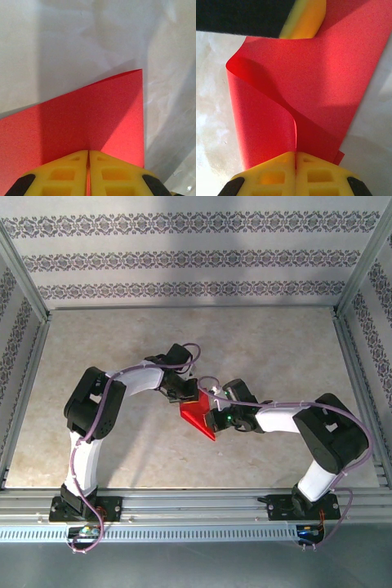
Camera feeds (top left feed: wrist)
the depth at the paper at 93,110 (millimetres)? 85 mm
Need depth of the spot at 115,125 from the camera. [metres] 0.096 m
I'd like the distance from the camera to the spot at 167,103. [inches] 4.8 in
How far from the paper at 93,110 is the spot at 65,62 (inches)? 1.2 in
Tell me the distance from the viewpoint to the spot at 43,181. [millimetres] 59 mm
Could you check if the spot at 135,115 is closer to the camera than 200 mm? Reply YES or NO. YES
